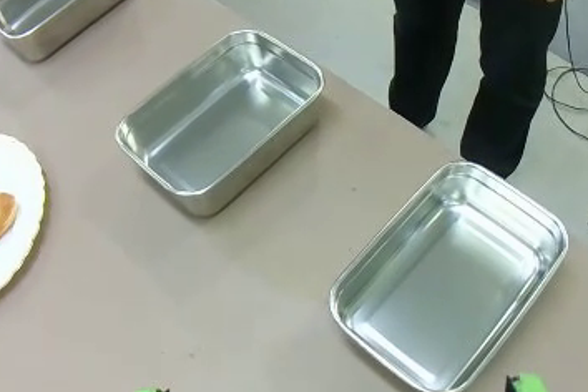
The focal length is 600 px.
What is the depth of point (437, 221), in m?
0.525
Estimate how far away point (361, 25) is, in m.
1.925
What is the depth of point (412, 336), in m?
0.488
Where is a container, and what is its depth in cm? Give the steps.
Position in the image: (434, 294)
Endpoints: (380, 361), (516, 191)
Size in pixels = √((516 - 380)² + (361 - 191)²) = 218 px
Physical size ≈ 18.2 cm
Depth = focal length × physical size / size in pixels = 600 × 18.2 / 218 = 50.1 cm
